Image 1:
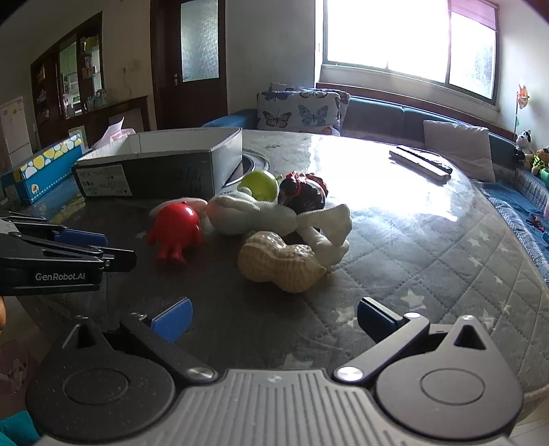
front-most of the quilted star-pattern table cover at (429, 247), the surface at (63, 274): The surface at (63, 274).
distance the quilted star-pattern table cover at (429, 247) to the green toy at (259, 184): 0.222 m.
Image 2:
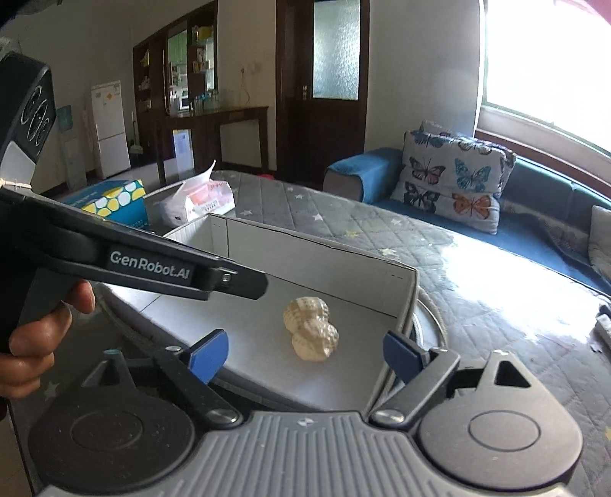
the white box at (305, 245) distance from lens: 0.328 m.
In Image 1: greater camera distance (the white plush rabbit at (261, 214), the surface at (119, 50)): The surface at (119, 50).
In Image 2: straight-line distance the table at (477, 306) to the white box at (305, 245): 0.240 m.
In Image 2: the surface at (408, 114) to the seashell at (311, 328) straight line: 1.900 m.
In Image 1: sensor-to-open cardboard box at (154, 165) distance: 0.330 m.
